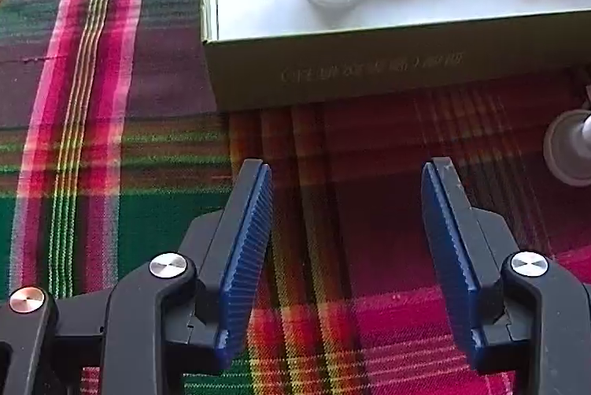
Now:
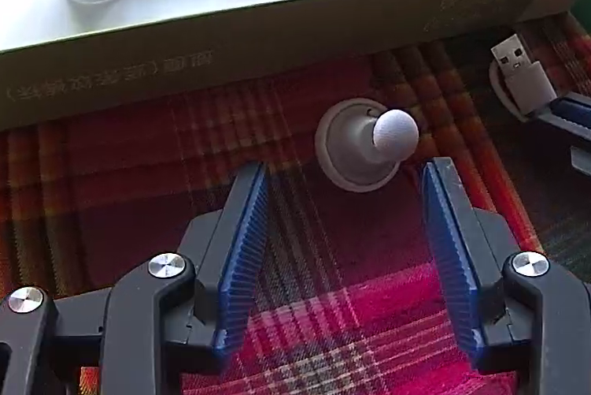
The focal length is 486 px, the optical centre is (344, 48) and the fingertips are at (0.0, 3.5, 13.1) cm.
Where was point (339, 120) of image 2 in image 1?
[566, 120]
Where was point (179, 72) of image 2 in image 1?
[432, 68]
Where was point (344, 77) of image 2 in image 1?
[550, 85]
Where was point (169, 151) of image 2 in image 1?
[415, 136]
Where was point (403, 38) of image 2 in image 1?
[590, 56]
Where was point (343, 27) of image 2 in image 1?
[547, 44]
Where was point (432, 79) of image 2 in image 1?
out of view
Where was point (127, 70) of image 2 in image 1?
[391, 62]
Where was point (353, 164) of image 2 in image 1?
[571, 159]
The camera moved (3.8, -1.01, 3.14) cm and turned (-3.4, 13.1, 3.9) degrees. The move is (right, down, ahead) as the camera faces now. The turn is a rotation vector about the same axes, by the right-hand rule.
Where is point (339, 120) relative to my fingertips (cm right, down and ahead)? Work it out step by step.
In image 1: (566, 120)
Lens distortion: too large to triangulate
Depth ≈ 13.0 cm
Right of the camera = (x - centre x) × depth / focal length = (339 - 344) × 13.0 / 486 = -0.1 cm
Down from the camera = (y - centre y) × depth / focal length = (120 - 48) × 13.0 / 486 = 1.9 cm
Offset = (right, down, depth) - fingertips = (-0.1, 1.9, 13.0) - (0.0, 3.5, 13.1) = (-0.1, -1.6, -0.1) cm
Between the fingers? maybe
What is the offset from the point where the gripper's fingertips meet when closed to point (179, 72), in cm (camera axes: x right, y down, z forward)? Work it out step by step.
In image 1: (432, 68)
Lens distortion: small
Corrected for the turn = (432, 68) rotated by (3.4, -13.1, -3.9) degrees = (320, 37)
Parallax in x = 320 - 179 = 141 px
Pixels from centre = 320 - 344 = -24 px
Depth = (focal length × move right - pixels from centre × move ahead) / parallax = (486 × 3.8 - (-24) × 3.14) / 141 = (1846.8 - (-75.36)) / 141 = 1922.16 / 141 = 13.6 cm
Right of the camera = (x - centre x) × depth / focal length = (179 - 344) × 13.6 / 486 = -4.6 cm
Down from the camera = (y - centre y) × depth / focal length = (72 - 48) × 13.6 / 486 = 0.7 cm
Offset = (right, down, depth) - fingertips = (-4.6, 0.7, 13.6) - (0.0, 3.5, 13.1) = (-4.6, -2.8, 0.5) cm
Between the fingers? no
